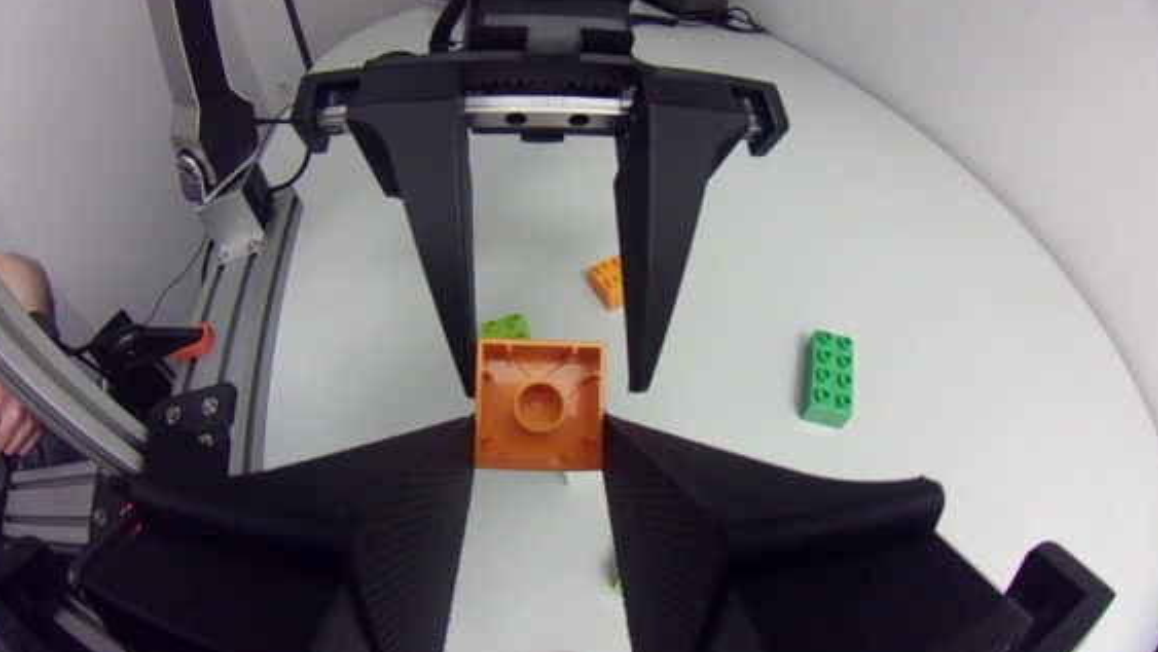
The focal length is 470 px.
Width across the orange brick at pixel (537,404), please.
Approximately 32 millimeters
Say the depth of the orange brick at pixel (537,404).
Approximately 116 millimeters
